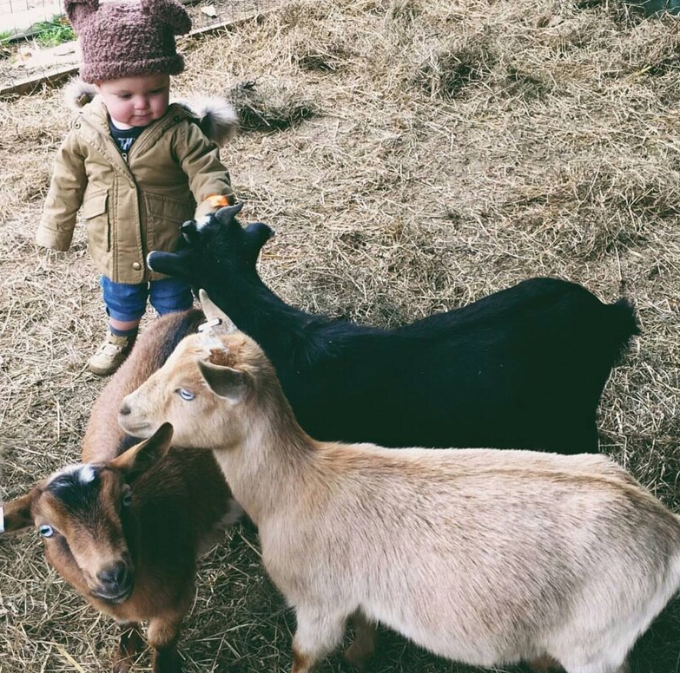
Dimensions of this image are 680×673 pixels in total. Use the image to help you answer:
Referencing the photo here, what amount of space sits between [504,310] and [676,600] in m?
1.51

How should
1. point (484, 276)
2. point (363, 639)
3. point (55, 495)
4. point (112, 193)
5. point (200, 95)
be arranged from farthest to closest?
1. point (200, 95)
2. point (484, 276)
3. point (112, 193)
4. point (363, 639)
5. point (55, 495)

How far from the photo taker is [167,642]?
3056 mm

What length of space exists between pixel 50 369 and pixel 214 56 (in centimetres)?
393

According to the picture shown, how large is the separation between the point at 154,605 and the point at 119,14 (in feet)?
8.54

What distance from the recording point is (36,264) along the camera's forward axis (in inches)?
202

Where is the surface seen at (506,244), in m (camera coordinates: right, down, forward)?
(1.18, -0.65, 5.20)

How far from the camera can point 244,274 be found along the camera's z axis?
11.3 ft

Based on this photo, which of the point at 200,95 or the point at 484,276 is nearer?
the point at 484,276

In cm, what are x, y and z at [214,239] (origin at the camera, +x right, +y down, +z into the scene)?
(-59, -45, 345)

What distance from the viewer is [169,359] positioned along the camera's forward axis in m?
2.78

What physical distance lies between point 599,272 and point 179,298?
9.11ft

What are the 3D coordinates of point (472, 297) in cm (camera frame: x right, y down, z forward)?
(87, -26, 481)

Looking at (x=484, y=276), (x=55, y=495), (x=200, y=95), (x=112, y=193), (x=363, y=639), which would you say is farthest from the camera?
(x=200, y=95)

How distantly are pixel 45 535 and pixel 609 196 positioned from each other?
175 inches

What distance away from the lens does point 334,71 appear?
696 centimetres

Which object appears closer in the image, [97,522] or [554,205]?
[97,522]

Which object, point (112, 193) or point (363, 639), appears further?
point (112, 193)

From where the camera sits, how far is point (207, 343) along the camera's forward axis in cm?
267

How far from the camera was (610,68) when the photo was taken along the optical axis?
6728mm

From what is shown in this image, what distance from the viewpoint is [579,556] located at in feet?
7.89

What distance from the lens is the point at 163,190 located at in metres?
3.87

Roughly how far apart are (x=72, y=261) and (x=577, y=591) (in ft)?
13.3
